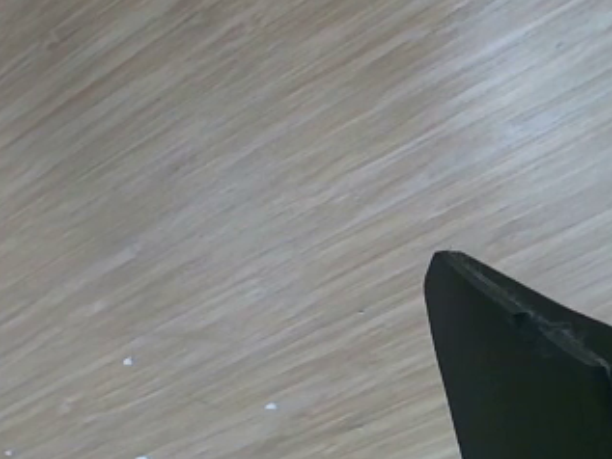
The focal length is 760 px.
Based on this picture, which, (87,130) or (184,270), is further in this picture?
(184,270)

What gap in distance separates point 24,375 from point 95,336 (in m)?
0.04

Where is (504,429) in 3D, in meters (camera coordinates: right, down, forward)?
(0.029, 0.030, 0.120)

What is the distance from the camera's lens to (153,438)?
323mm

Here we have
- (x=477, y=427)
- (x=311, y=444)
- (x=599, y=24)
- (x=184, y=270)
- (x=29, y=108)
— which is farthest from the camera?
(x=311, y=444)

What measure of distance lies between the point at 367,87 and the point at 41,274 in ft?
0.48

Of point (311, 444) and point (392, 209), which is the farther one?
point (311, 444)

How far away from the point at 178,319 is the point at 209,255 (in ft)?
0.10

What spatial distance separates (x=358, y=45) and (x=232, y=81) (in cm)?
4.3

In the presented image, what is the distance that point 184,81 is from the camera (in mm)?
252

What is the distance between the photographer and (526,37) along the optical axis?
0.781ft

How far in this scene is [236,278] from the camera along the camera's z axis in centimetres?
28.5

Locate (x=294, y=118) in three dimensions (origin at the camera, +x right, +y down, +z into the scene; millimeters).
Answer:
(-4, -38, 255)

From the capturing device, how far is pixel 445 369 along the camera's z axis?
148 millimetres

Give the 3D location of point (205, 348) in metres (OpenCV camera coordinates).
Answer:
(-0.040, 0.046, 0.300)

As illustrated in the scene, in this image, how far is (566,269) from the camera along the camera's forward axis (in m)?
0.27

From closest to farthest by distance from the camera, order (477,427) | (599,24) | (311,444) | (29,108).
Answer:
1. (477,427)
2. (599,24)
3. (29,108)
4. (311,444)

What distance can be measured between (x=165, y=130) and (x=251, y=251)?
0.180 feet

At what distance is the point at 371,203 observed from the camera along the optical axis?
267 mm

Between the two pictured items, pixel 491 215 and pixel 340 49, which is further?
pixel 491 215

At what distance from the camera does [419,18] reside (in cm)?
23.7

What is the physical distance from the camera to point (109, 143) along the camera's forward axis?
26.5cm
